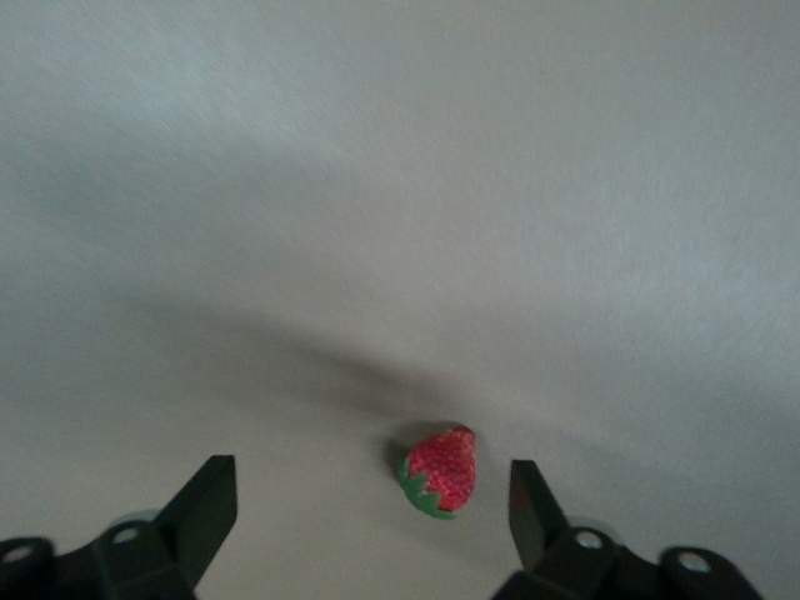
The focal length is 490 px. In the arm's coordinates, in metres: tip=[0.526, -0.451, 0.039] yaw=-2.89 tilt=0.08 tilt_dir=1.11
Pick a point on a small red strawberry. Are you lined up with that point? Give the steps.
Small red strawberry: pixel (438, 471)
Going straight down, the gripper lands at: (385, 435)
Error right in the picture ≈ 0.022 m
Error up in the picture ≈ -0.006 m
Picture right, in the arm's axes = (cos(yaw), sin(yaw)) = (cos(-2.89), sin(-2.89)) = (-0.969, -0.249)
Picture up, in the arm's axes = (-sin(yaw), cos(yaw)) = (0.249, -0.969)
Move = error right × picture right + error up × picture up = 0.022 × (-0.969, -0.249) + (-0.006) × (0.249, -0.969) = (-0.023, 0.000) m
New position = tip + move = (0.526, -0.451) + (-0.023, 0.000) = (0.503, -0.451) m
Distance to move = √((-0.023)² + 0.000²) = 0.023 m
Lined up (within 0.02 m)? 0.023 ≥ 0.02, so no
